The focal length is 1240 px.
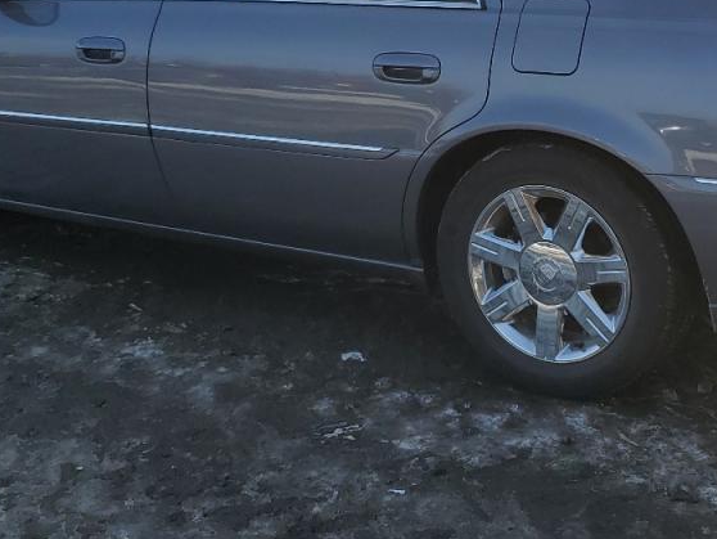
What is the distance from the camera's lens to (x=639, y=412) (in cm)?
351

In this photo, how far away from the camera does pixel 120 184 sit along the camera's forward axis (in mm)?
4388

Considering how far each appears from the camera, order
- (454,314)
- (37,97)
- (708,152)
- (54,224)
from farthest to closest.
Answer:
1. (54,224)
2. (37,97)
3. (454,314)
4. (708,152)

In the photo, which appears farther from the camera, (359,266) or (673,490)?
(359,266)

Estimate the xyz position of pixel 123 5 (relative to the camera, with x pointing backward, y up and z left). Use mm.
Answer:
(-4250, 906, 804)

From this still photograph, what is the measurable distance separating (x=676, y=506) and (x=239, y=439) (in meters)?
1.20

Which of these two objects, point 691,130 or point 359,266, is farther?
point 359,266

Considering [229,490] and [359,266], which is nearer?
[229,490]

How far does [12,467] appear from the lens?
3.44 m

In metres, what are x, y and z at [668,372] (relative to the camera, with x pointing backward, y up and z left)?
(-3.73, -0.31, -0.94)

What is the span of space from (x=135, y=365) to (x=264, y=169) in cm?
74

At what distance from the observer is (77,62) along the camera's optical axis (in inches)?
170

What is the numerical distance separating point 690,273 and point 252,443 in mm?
1290

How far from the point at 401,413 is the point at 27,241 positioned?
2304mm

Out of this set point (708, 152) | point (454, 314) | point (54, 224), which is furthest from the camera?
point (54, 224)

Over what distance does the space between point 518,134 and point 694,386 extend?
0.92 metres

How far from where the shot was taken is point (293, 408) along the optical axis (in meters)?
3.68

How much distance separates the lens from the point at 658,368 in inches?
145

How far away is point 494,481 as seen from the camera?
3.22m

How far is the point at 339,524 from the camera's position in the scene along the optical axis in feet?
10.1

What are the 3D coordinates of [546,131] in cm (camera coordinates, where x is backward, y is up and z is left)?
(-334, 37, -51)

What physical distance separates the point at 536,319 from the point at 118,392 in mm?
1277

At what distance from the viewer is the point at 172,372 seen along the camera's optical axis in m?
3.96
